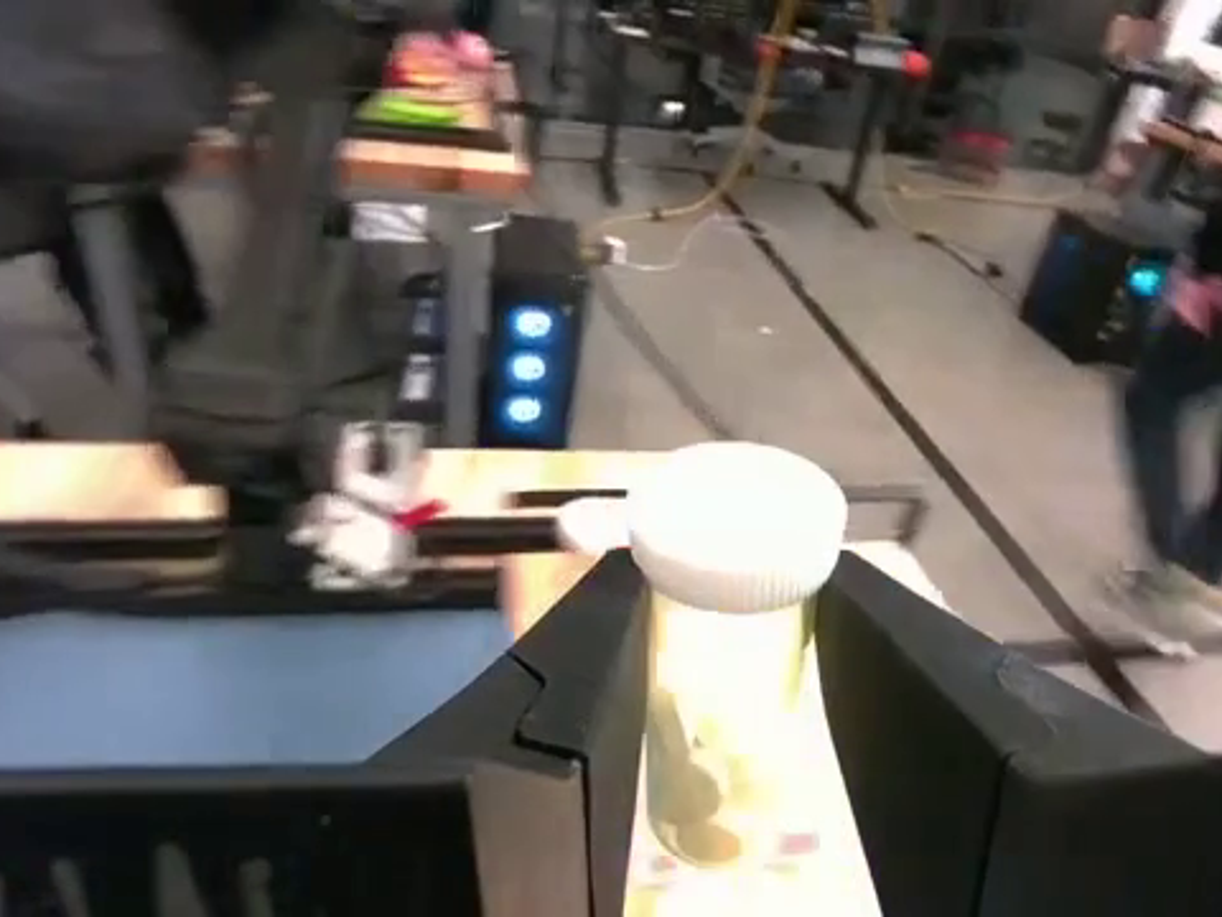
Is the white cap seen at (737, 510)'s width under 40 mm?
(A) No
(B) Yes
(B)
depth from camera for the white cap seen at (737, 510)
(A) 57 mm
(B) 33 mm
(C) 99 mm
(C)
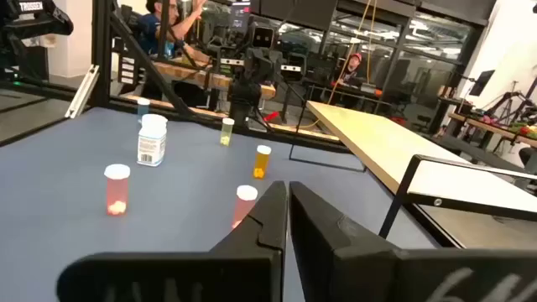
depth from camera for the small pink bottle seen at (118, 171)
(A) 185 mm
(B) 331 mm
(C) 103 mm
(B)
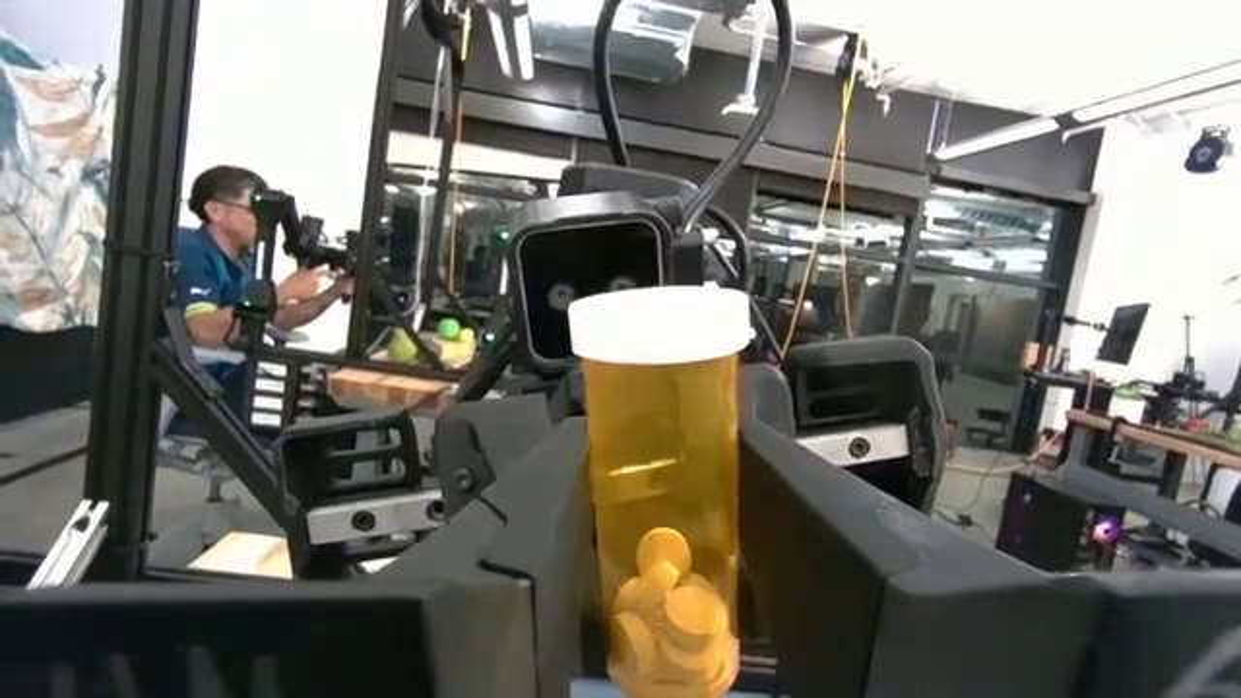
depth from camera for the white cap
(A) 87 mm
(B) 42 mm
(A)
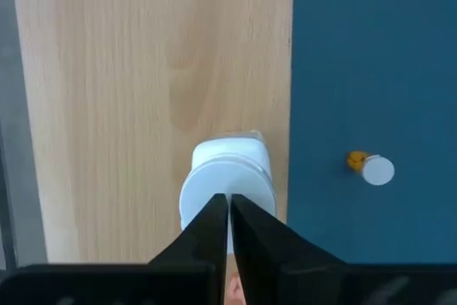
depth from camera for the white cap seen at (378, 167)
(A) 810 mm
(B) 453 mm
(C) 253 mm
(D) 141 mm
(C)
